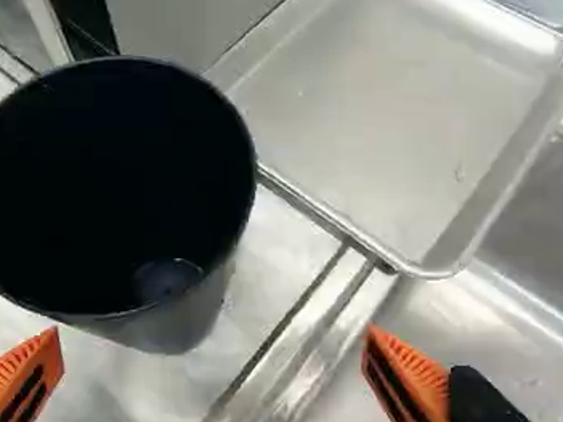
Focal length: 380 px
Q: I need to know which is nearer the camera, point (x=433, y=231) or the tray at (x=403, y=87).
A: Point (x=433, y=231)
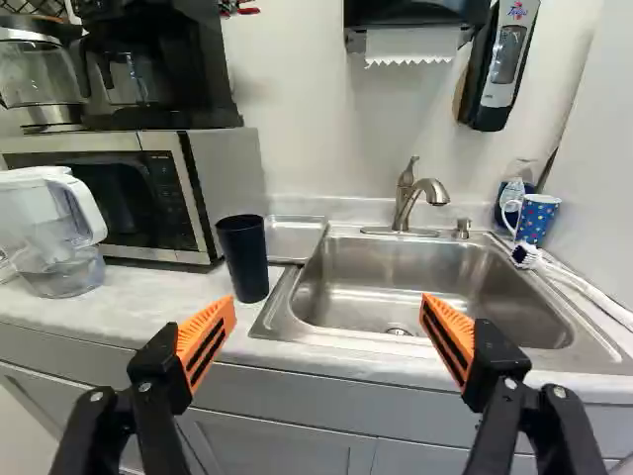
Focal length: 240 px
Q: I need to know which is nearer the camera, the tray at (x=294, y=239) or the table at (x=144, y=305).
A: The table
